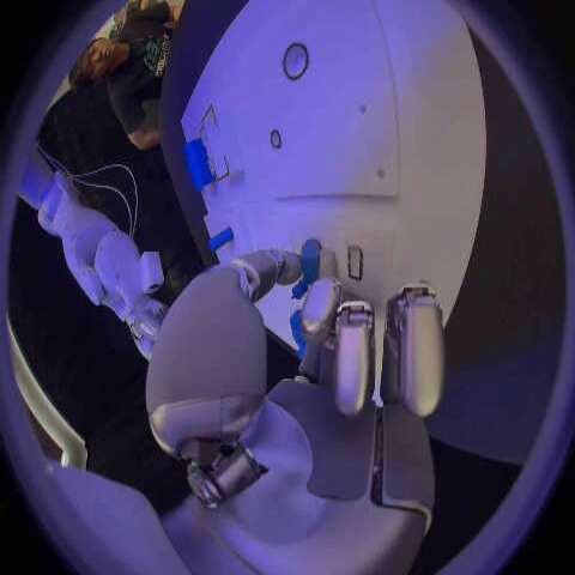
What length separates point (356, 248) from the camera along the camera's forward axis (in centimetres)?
11.1

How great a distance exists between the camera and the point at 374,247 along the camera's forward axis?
0.333 feet

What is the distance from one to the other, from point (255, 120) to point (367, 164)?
9.7 centimetres

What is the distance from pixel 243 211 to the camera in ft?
0.601

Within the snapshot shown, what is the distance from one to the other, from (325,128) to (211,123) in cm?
14.8

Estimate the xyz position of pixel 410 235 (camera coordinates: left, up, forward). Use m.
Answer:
(-0.072, 0.026, 0.082)

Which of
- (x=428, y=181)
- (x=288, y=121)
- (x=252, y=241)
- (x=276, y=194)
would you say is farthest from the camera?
(x=252, y=241)

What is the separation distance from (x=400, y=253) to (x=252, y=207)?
0.148 meters

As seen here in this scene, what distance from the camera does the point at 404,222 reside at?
81 mm

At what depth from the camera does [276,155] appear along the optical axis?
115mm

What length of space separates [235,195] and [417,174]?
0.600 feet

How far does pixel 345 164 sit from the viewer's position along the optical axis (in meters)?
0.086

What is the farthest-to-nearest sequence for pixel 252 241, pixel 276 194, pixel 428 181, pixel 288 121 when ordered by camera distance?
pixel 252 241 > pixel 276 194 > pixel 288 121 > pixel 428 181

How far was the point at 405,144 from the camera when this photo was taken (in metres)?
0.060

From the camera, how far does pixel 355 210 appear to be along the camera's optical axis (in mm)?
99

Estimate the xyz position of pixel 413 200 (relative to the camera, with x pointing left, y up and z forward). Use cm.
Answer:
(-6.9, 3.9, 7.2)

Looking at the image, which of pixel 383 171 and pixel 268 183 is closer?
pixel 383 171

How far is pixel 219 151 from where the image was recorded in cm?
15.5

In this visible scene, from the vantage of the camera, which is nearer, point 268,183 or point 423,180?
point 423,180

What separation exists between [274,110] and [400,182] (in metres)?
0.096

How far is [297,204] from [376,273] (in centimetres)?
7.6

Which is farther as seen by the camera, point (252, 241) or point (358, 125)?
point (252, 241)

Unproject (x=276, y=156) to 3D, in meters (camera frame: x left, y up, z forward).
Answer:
(0.012, 0.085, 0.116)
